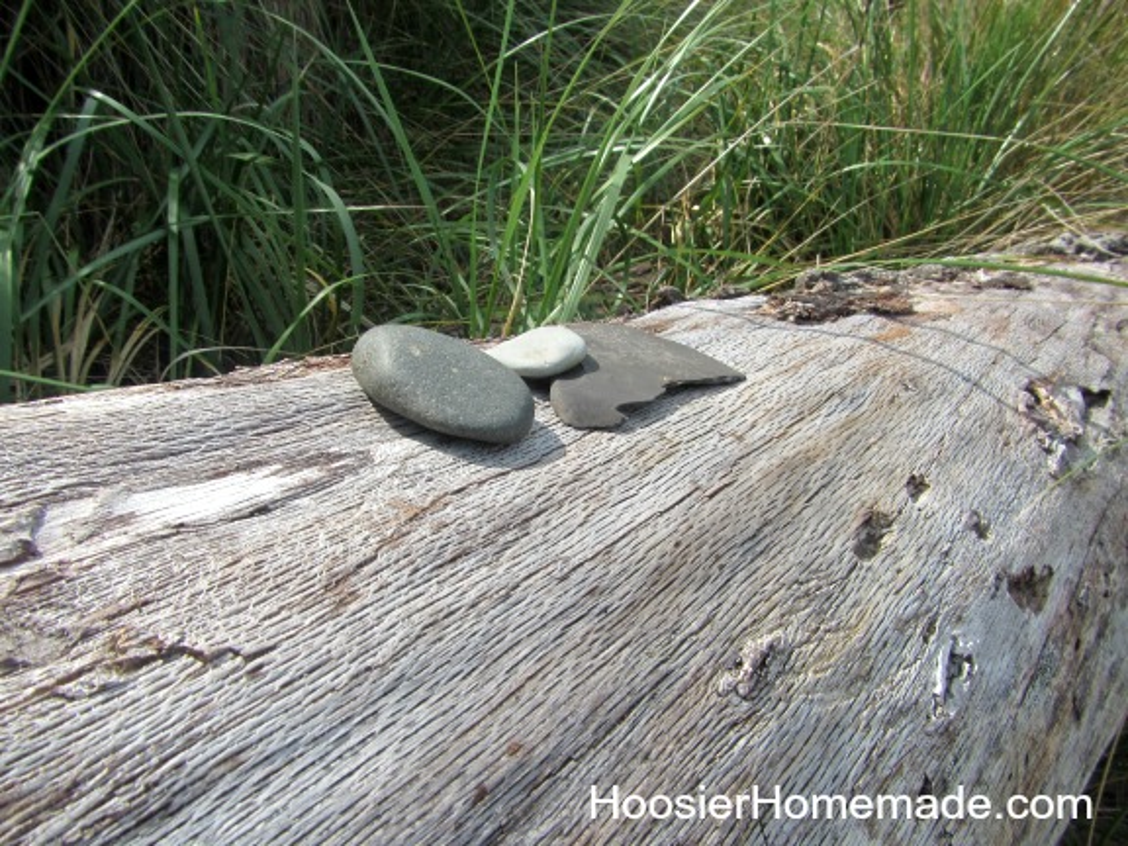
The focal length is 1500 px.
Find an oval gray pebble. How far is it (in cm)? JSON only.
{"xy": [443, 384], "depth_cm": 58.3}
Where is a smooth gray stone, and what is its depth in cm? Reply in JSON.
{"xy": [627, 375], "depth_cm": 64.6}
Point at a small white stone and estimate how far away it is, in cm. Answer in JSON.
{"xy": [541, 351], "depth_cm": 64.0}
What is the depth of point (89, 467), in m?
0.53
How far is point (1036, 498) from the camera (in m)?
0.64
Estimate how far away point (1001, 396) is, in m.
0.69
